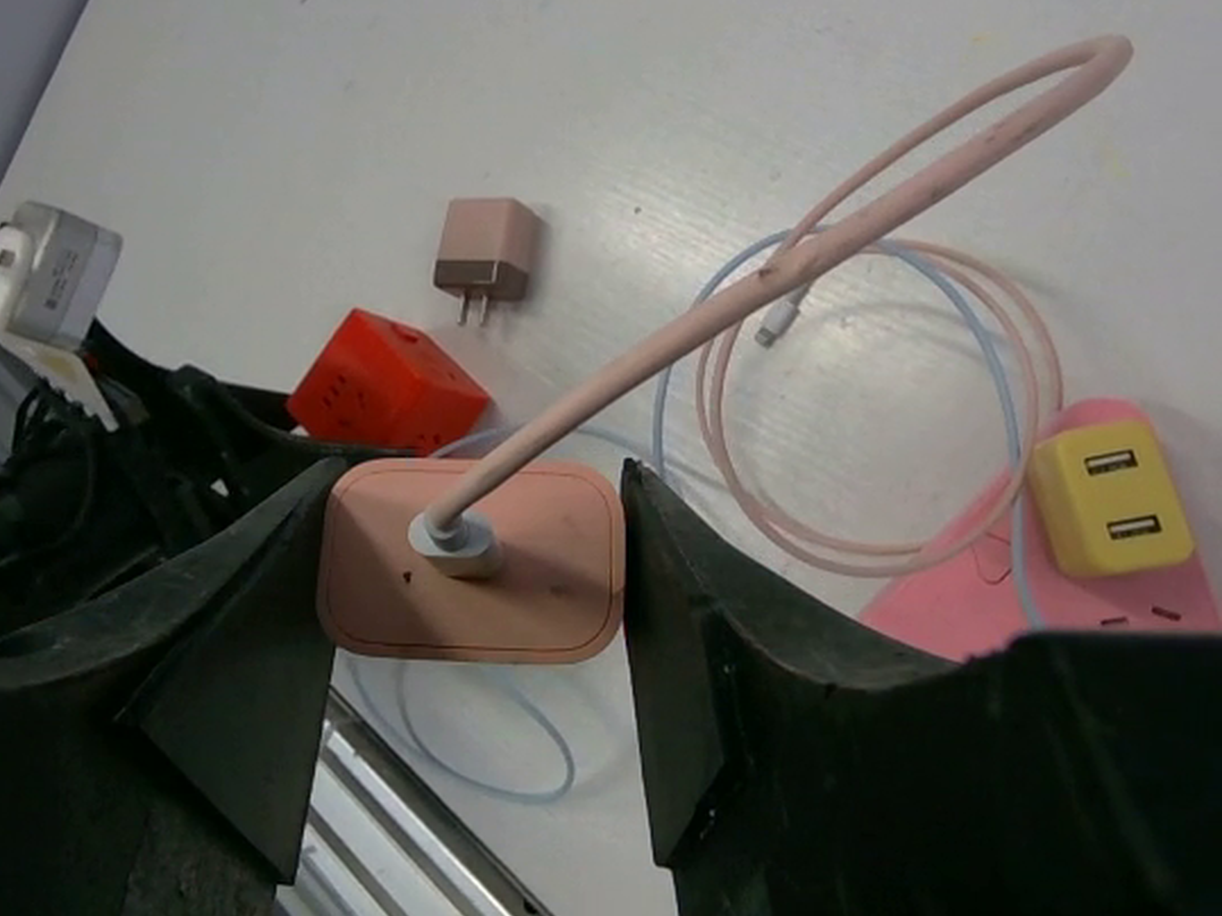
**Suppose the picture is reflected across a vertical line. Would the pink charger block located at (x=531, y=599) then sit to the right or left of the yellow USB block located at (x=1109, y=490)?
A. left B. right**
B. right

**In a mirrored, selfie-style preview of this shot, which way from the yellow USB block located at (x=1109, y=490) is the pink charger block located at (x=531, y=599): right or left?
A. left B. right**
B. right

